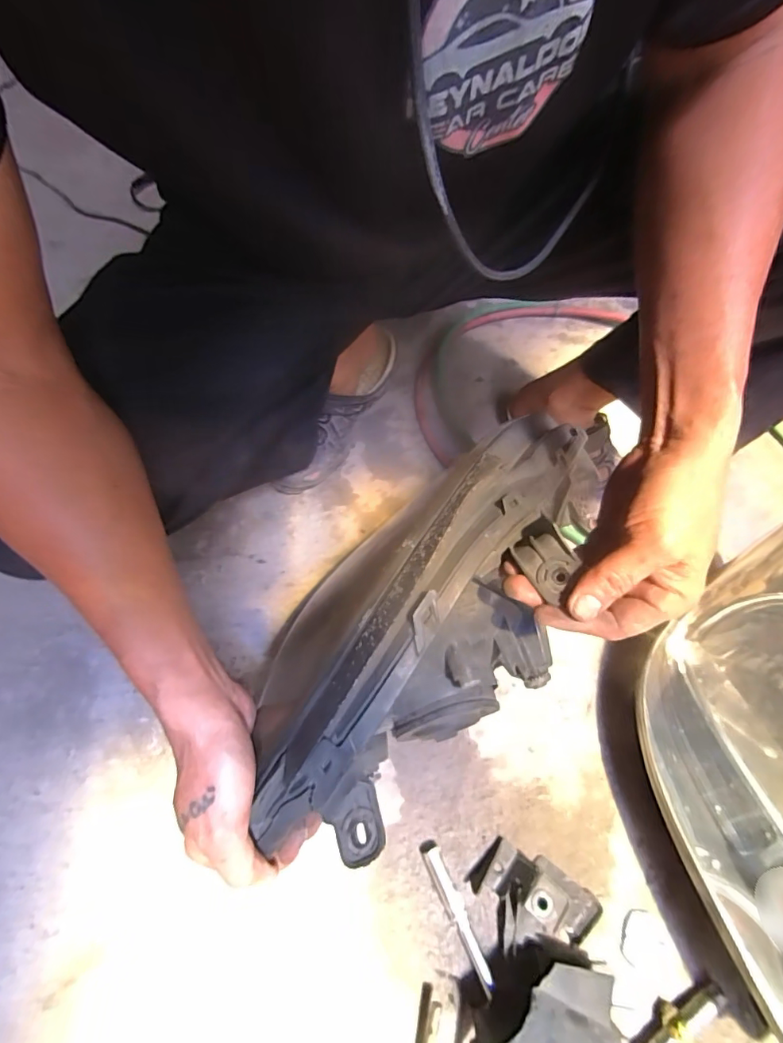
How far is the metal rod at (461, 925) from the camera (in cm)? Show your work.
Edge pixels: (424, 841), (493, 990)
Physical span: about 15.2 cm
Span in pixels = sqrt((493 - 424)^2 + (990 - 841)^2) = 164 px
Focal length: about 470 px
Distance = focal length * physical span / span in pixels = 470 * 15.2 / 164 = 43.6 cm
